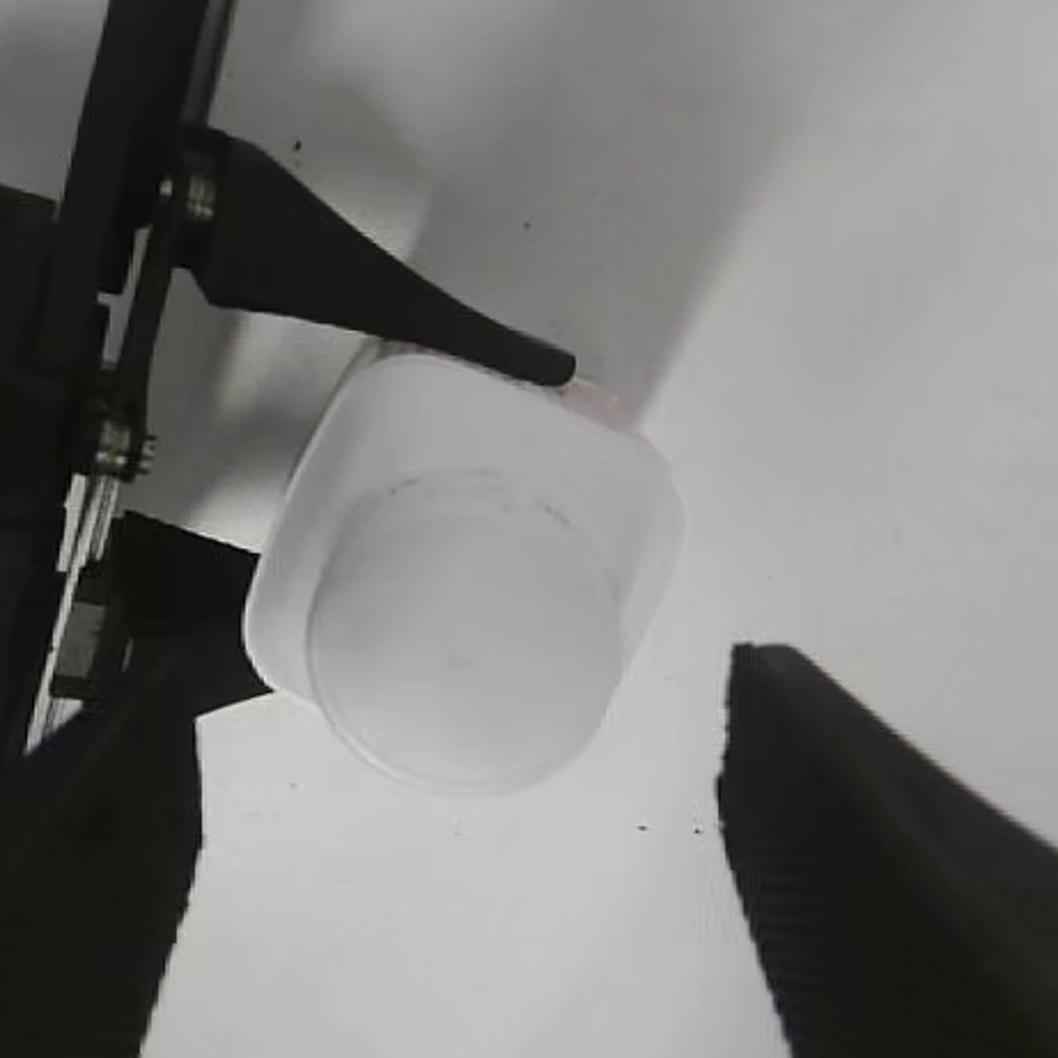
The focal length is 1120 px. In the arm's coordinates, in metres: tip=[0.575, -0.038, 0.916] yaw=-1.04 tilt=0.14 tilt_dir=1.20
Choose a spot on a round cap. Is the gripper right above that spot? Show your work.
Round cap: at (464, 634)
Where the gripper would land: (473, 668)
Error right in the picture ≈ -0.001 m
Error up in the picture ≈ 0.004 m
Picture right, in the arm's axes = (cos(yaw), sin(yaw)) = (cos(-1.04), sin(-1.04)) = (0.506, -0.862)
Picture up, in the arm's axes = (-sin(yaw), cos(yaw)) = (0.862, 0.506)
Move = error right × picture right + error up × picture up = -0.001 × (0.506, -0.862) + 0.004 × (0.862, 0.506) = (0.003, 0.003) m
Target = tip + move = (0.575, -0.038) + (0.003, 0.003) = (0.578, -0.035) m
Distance to move = √(0.003² + 0.003²) = 0.004 m
Lined up (within 0.02 m)? 0.004 < 0.02, so yes
